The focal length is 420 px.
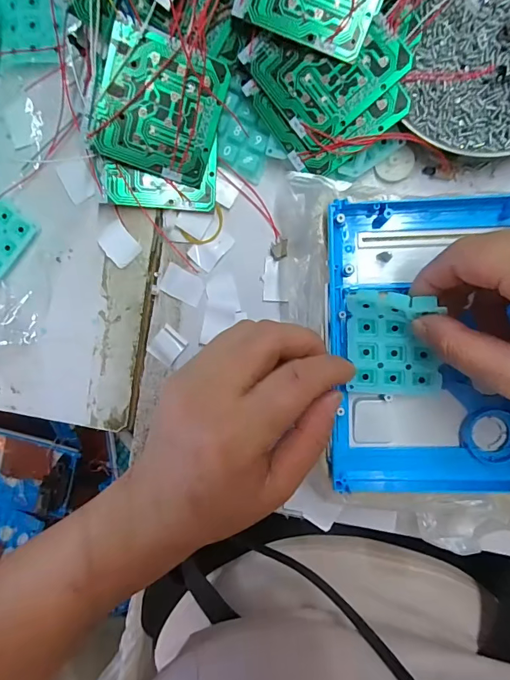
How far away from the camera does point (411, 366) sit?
9.03 inches

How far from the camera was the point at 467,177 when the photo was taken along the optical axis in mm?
265

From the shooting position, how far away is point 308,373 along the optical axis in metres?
0.187

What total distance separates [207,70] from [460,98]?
14.9 centimetres

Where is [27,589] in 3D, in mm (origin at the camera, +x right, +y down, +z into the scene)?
(-122, 134, 225)

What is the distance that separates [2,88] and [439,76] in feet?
0.907

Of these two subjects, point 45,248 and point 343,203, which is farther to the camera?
point 45,248

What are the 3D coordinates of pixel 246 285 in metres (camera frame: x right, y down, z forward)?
(-0.006, -0.036, 0.280)

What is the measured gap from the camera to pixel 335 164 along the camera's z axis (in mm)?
250

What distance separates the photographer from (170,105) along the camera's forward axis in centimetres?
24.6

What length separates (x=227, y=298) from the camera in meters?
0.282

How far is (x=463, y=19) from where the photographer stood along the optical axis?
0.241m

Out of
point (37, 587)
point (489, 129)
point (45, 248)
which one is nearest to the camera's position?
point (37, 587)

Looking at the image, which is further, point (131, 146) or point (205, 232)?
point (205, 232)

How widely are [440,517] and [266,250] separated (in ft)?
0.645

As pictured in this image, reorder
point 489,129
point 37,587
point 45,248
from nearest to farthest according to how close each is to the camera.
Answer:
1. point 37,587
2. point 489,129
3. point 45,248

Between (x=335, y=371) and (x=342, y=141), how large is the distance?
141 millimetres

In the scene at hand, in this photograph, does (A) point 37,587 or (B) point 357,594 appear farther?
(B) point 357,594

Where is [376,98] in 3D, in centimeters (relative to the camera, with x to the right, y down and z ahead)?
(7.0, -13.8, 23.9)

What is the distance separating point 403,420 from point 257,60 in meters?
0.230

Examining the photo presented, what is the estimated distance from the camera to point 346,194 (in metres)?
0.244

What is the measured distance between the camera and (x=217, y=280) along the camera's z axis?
0.924ft

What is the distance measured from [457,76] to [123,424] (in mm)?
296
